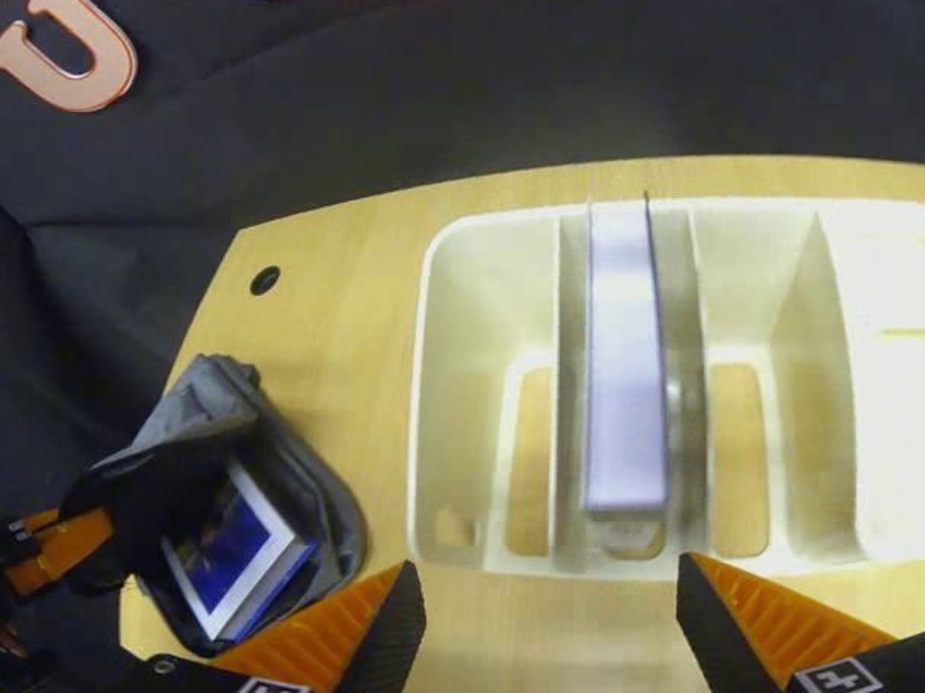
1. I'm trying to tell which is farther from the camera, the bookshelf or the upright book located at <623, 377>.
the bookshelf
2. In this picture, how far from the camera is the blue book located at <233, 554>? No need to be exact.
361 mm
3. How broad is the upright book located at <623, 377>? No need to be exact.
28 mm
